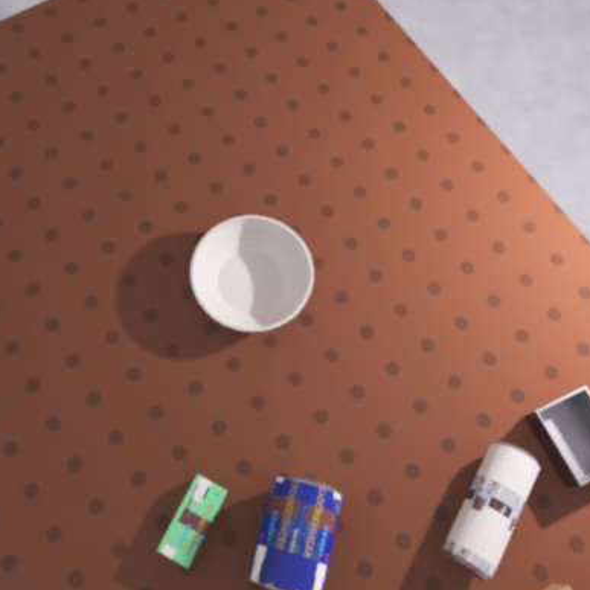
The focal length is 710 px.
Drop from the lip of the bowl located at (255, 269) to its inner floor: 1.4 inches
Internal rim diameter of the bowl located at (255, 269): 5.4 inches
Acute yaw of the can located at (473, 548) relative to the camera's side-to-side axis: 60 deg
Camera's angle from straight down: 19 deg
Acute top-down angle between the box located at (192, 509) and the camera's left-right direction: 64 deg
